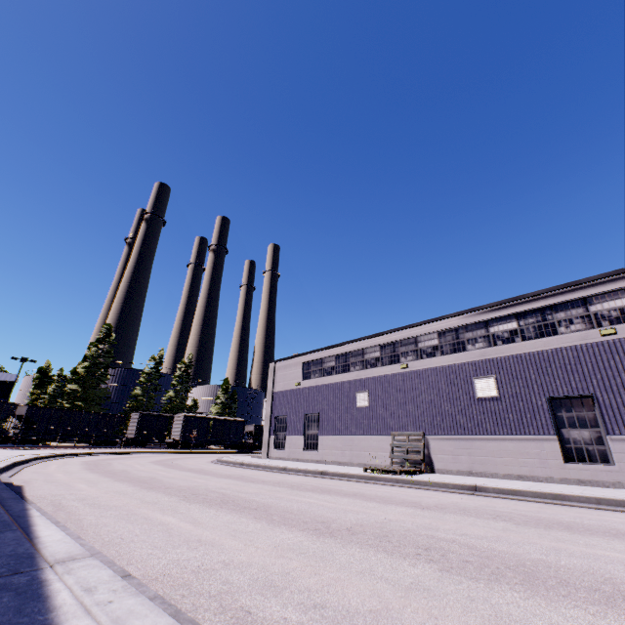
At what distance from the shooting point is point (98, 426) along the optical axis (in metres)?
41.0

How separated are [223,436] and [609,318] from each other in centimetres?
5013

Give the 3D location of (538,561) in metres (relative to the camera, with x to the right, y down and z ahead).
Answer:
(2.98, 3.28, 4.12)

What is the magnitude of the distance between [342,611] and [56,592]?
2223 millimetres

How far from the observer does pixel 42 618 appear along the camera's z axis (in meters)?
1.93

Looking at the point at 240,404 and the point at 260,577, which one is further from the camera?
the point at 240,404

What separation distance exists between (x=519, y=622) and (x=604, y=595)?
54.8 inches

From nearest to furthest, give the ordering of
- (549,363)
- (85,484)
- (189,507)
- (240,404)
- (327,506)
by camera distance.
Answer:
1. (189,507)
2. (327,506)
3. (85,484)
4. (549,363)
5. (240,404)

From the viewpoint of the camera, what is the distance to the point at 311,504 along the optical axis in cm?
765

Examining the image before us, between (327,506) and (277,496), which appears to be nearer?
(327,506)

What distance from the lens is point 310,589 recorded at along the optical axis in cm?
309

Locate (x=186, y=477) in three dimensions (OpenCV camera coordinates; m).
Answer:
(-5.18, 6.74, 12.80)

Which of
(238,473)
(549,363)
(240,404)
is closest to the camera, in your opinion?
(549,363)

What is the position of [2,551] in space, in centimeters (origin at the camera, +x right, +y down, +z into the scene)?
(-302, 233, 304)

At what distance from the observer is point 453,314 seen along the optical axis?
55.6 feet

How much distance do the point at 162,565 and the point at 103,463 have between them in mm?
19217

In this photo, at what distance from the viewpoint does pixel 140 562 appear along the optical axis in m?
3.61

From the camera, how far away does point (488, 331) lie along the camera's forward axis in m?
15.7

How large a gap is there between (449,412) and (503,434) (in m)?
2.48

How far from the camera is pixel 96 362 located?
2004 inches

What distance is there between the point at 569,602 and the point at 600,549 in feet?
8.84

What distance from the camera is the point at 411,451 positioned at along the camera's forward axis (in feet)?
53.4

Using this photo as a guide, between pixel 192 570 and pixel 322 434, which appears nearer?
pixel 192 570
